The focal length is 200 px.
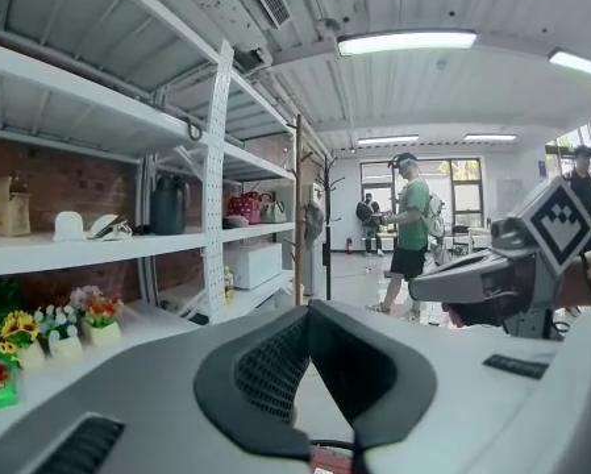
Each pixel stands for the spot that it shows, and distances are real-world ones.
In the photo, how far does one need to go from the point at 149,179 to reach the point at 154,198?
1.798ft

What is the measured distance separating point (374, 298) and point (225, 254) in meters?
1.99

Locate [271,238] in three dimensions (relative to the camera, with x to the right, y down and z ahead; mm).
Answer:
(-316, 29, 2643)

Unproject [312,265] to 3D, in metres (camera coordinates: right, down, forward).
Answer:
(0.222, 0.373, 2.590)

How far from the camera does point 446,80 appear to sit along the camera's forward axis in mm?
1760

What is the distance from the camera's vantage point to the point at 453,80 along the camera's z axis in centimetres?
171.8

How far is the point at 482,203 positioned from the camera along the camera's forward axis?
402.8cm

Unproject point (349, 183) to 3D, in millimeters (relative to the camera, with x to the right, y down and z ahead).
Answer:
(1367, -1338, 4760)

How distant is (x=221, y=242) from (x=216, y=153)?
1.324 ft

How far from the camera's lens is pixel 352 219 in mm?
4870

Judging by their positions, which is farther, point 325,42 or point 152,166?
point 325,42

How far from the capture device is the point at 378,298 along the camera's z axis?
2441 millimetres

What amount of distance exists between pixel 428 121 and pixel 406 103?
634 millimetres

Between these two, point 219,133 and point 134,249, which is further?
point 219,133

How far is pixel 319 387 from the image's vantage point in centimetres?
114.8

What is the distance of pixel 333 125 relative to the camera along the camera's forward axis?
329.9cm

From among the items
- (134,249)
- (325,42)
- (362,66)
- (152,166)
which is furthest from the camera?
(362,66)

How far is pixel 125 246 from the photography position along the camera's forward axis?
1.572ft

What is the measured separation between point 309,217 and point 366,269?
9.895ft

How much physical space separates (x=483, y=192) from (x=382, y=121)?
373.0 cm

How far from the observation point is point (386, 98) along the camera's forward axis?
241.0cm

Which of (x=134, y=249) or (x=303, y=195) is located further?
(x=303, y=195)

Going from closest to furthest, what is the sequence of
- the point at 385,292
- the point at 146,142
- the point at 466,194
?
1. the point at 146,142
2. the point at 385,292
3. the point at 466,194
